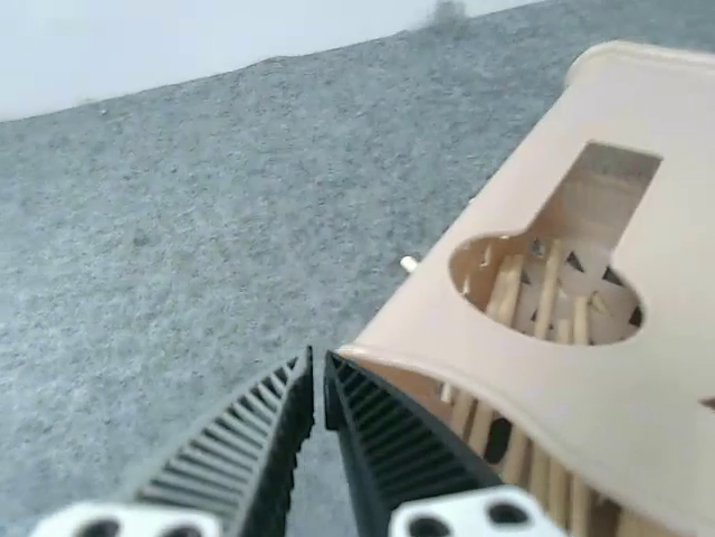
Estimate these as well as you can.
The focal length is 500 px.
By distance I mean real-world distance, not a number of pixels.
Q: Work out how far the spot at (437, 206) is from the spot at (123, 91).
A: 0.304 m
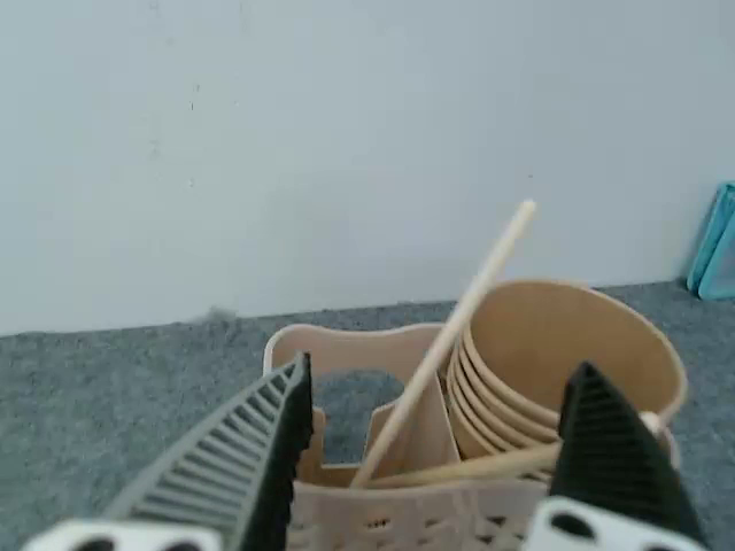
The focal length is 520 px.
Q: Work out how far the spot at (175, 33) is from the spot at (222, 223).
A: 0.135 m
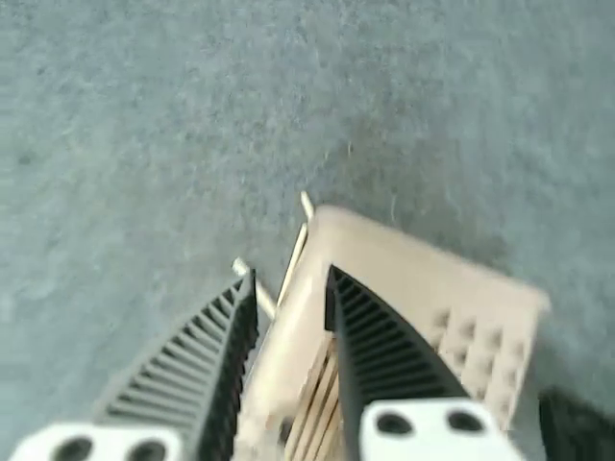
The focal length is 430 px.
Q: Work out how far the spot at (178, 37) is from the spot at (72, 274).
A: 0.190 m
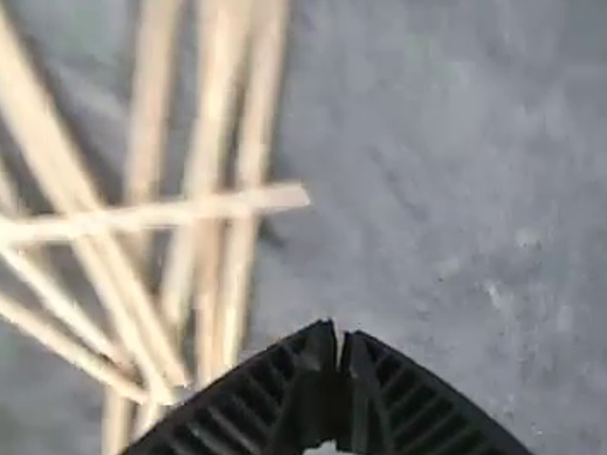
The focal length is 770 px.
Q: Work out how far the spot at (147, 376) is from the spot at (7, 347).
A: 0.048 m
